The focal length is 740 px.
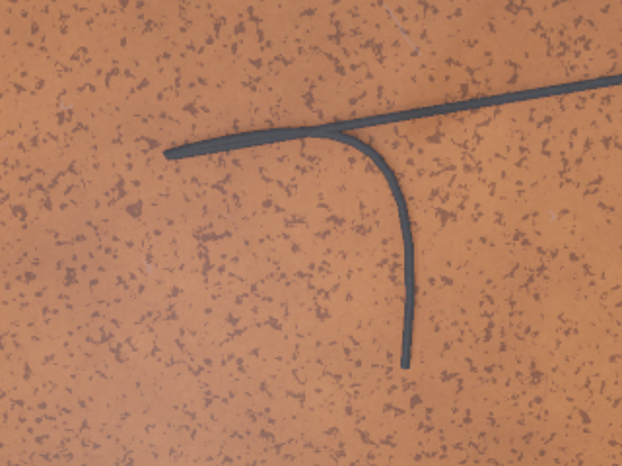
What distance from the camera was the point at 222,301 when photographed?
0.247 m

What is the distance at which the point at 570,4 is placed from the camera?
0.217 m

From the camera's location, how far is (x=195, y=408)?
0.839 feet

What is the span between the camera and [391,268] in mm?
239

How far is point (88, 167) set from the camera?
244mm

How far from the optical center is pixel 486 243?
23.4 cm

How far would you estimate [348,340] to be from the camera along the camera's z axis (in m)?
0.245

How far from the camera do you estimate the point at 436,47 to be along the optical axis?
8.83 inches
